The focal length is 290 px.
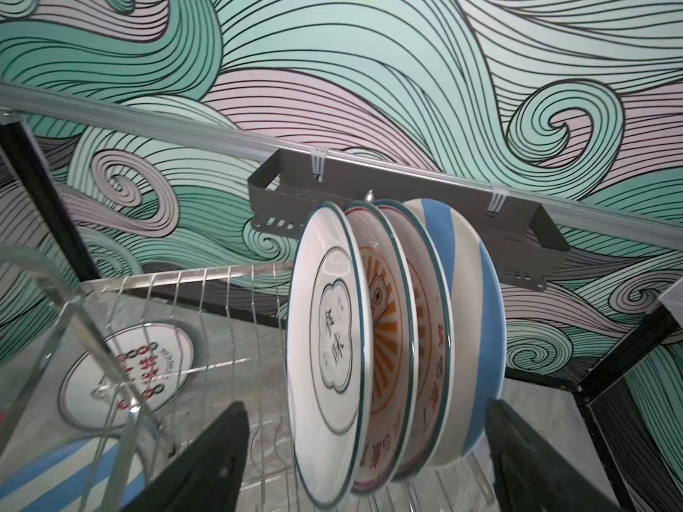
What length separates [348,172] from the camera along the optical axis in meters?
0.437

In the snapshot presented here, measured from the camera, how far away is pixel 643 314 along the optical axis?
1.667ft

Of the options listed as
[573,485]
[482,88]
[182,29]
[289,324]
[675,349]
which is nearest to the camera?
[573,485]

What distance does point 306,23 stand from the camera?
1.233 ft

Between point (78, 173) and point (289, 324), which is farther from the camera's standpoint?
point (78, 173)

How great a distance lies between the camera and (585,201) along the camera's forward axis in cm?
41.8

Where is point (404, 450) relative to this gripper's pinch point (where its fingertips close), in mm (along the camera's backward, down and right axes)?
(-56, 47, 26)

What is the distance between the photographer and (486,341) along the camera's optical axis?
0.562 ft

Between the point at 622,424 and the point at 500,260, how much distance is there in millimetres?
540

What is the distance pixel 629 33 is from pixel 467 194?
0.243m

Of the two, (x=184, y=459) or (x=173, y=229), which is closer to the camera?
(x=184, y=459)

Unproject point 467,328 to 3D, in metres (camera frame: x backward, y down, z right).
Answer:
(-0.185, 0.045, 0.084)

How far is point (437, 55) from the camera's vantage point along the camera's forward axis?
1.183 feet

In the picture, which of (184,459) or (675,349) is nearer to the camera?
(184,459)

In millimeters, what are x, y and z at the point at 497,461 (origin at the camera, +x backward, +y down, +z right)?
(-83, 57, 46)

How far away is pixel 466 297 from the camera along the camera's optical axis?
18.9cm

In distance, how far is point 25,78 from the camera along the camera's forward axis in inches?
19.53

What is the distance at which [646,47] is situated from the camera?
0.306m

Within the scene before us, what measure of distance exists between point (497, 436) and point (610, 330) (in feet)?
2.275

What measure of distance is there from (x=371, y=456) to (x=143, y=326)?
61.6 cm

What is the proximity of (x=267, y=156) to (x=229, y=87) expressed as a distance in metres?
0.107

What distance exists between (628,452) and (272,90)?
895 mm

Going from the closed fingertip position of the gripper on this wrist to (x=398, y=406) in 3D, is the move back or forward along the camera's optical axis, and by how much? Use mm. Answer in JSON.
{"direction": "forward", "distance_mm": 64}

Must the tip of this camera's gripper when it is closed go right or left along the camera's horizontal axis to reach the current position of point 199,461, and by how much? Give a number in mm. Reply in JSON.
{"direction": "left", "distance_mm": 41}

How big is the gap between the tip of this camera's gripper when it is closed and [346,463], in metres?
0.094

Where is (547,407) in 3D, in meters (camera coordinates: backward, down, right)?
(-0.575, 0.299, 0.436)

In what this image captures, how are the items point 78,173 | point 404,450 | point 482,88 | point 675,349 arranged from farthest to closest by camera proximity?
point 78,173
point 675,349
point 482,88
point 404,450
